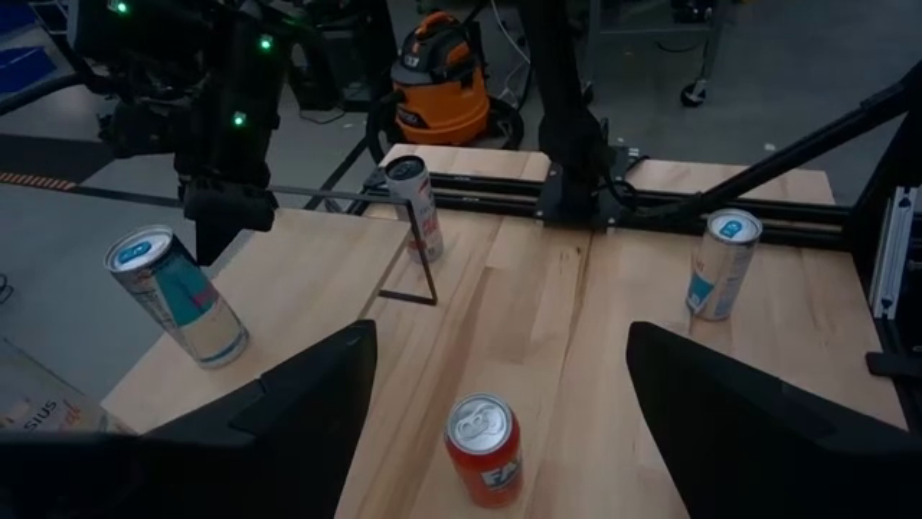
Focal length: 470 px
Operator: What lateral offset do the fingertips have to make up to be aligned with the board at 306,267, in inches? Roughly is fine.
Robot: 7 inches left.
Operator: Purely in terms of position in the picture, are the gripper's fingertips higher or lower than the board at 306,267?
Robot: Lower.
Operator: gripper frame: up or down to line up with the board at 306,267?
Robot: Down.
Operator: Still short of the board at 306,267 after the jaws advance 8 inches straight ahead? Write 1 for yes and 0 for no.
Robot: 1
